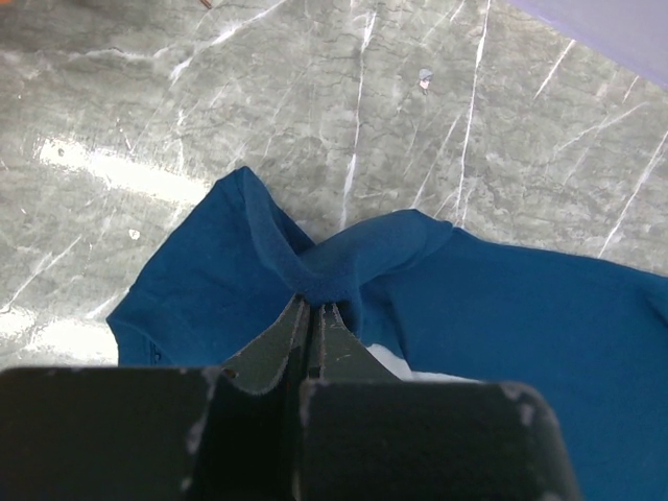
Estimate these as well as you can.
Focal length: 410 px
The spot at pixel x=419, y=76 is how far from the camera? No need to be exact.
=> approximately 33cm
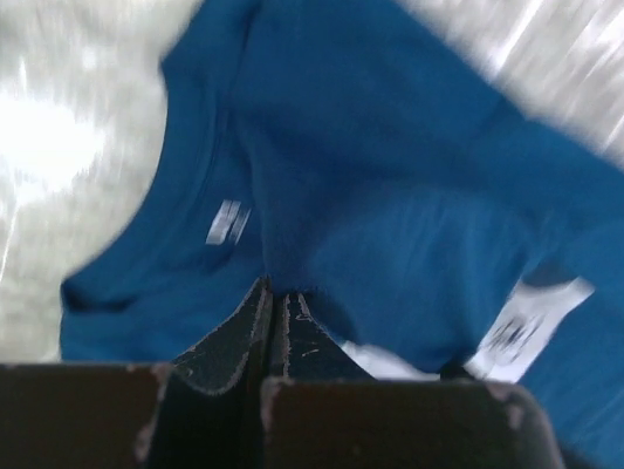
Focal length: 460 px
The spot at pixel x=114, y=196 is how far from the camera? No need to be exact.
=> approximately 24cm
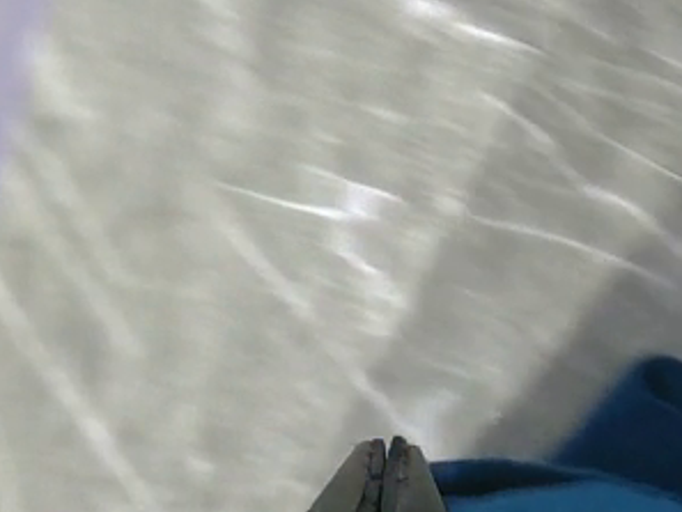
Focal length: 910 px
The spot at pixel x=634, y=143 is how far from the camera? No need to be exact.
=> approximately 23cm
